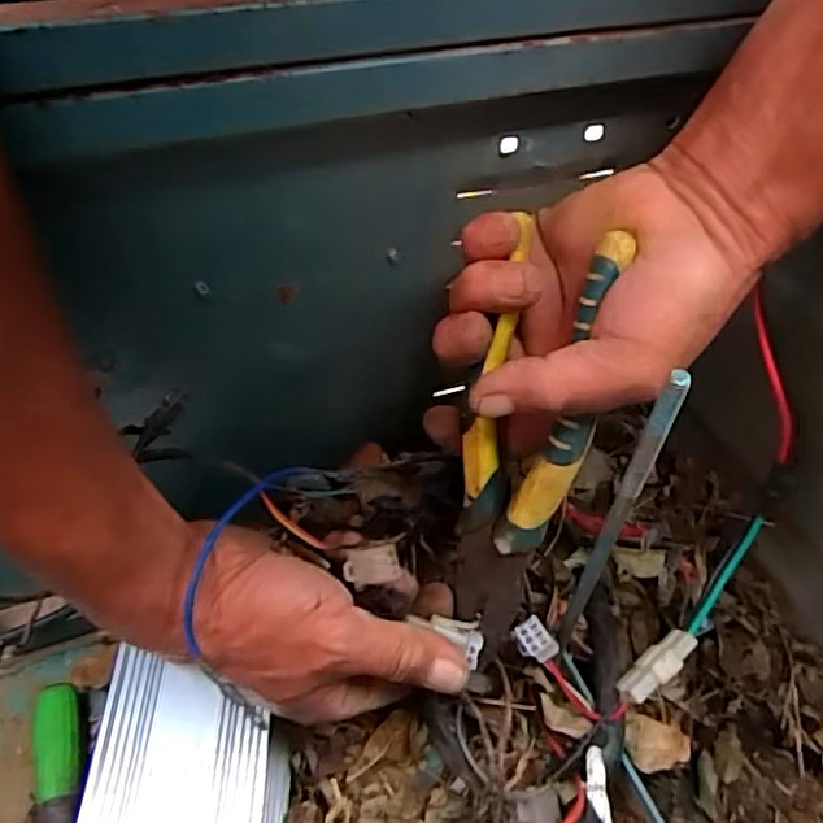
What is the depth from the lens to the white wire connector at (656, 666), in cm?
36.0
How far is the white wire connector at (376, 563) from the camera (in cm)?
31.1
